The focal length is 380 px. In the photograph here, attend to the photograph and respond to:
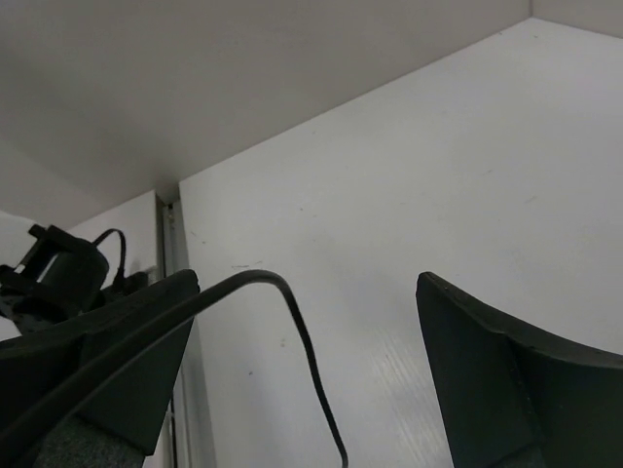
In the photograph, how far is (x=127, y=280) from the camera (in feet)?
1.58

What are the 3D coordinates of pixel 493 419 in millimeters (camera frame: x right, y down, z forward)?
(38, 42, 83)

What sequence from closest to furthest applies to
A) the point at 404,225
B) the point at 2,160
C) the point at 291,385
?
the point at 291,385, the point at 404,225, the point at 2,160

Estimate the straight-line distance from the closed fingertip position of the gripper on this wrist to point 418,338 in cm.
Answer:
21.7

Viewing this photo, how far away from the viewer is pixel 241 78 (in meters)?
0.58

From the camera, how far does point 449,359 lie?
0.367 feet

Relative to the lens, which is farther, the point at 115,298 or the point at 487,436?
the point at 115,298

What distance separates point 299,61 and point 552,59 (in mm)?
384

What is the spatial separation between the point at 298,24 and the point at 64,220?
482 millimetres

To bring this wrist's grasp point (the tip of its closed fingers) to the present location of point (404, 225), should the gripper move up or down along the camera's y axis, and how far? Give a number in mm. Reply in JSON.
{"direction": "up", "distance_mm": 25}

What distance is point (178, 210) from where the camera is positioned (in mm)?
608

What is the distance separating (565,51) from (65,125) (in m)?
0.74

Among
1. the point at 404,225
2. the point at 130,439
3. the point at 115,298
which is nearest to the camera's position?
the point at 130,439

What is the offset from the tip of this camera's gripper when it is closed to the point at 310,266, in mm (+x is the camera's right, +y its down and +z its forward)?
(-5, 20, 278)

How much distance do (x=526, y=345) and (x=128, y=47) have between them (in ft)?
1.91

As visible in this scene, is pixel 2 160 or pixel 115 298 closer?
pixel 115 298

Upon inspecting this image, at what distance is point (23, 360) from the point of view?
0.06 metres

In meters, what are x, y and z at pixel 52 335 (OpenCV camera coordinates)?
(-0.059, 0.023, 0.083)

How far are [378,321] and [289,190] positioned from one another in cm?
24.8

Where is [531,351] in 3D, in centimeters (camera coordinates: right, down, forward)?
(4.1, 2.3, 7.3)

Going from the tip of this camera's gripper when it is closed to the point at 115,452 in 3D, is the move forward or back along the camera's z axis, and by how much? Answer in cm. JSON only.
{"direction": "back", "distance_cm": 5.8}

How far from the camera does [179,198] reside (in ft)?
2.16

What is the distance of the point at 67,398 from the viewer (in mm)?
73

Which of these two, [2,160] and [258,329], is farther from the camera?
[2,160]

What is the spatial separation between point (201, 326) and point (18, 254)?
0.18 m

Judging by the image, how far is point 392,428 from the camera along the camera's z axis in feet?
0.95

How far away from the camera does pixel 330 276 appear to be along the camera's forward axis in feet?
1.34
